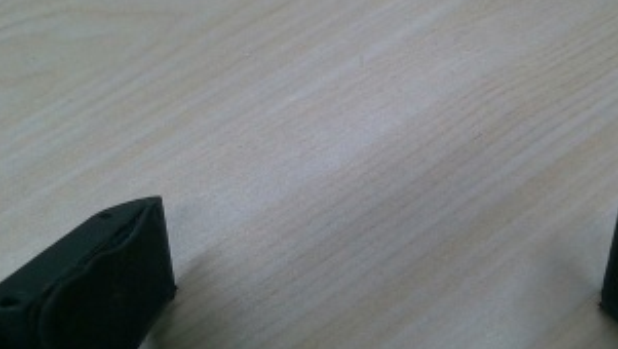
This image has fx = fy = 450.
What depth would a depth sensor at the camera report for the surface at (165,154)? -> 11.7 cm.
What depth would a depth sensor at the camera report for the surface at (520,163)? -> 10.7 cm.
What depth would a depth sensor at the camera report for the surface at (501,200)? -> 10.3 cm.
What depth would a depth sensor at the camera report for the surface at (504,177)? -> 10.6 cm.
